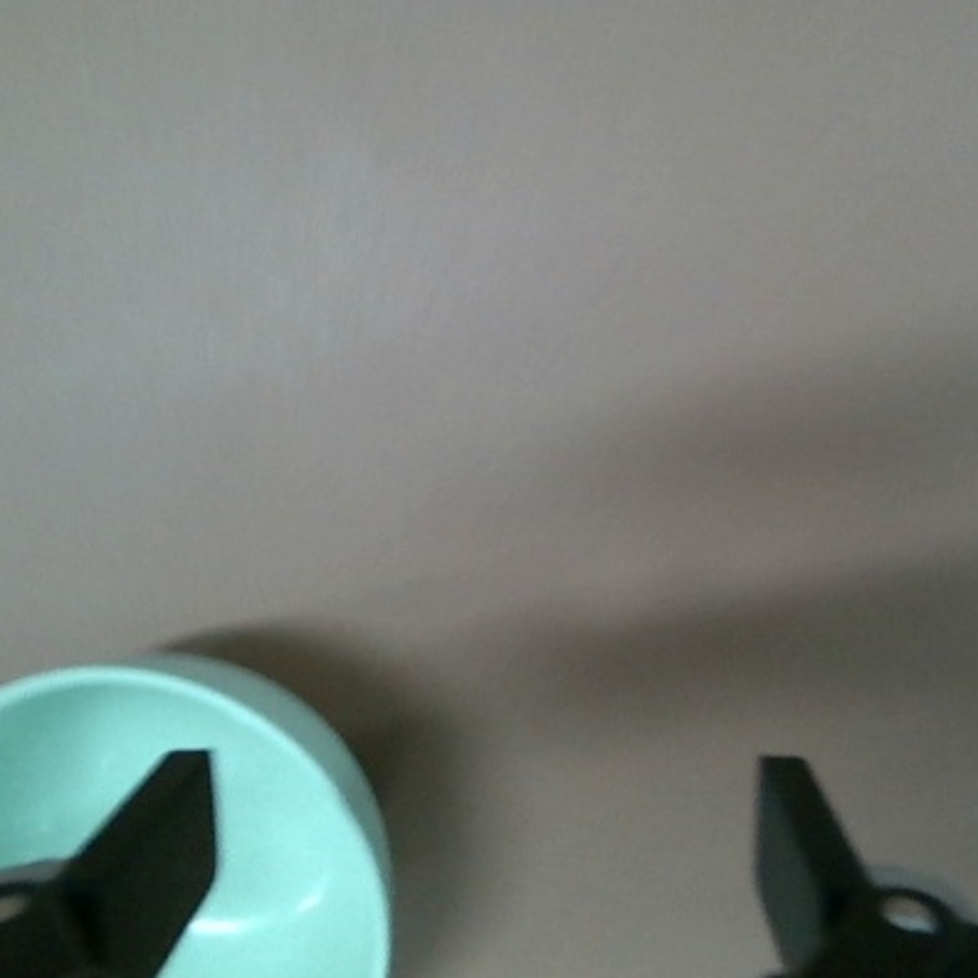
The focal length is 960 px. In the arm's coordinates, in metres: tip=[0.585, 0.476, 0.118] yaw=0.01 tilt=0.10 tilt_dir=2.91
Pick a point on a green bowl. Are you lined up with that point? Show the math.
Green bowl: pixel (23, 774)
Where the gripper would land: (558, 596)
Error right in the picture ≈ -0.154 m
Error up in the picture ≈ -0.047 m
Picture right, in the arm's axes = (cos(yaw), sin(yaw)) = (cos(0.01), sin(0.01)) = (1.000, 0.010)
Picture up, in the arm's axes = (-sin(yaw), cos(yaw)) = (-0.010, 1.000)
Move = error right * picture right + error up * picture up = -0.154 * (1.000, 0.010) + (-0.047) * (-0.010, 1.000) = (-0.154, -0.049) m
Target = tip + move = (0.585, 0.476) + (-0.154, -0.049) = (0.431, 0.427) m
Distance to move = sqrt((-0.154)^2 + (-0.049)^2) = 0.162 m
Lined up (within 0.02 m)? 0.162 >= 0.02, so no
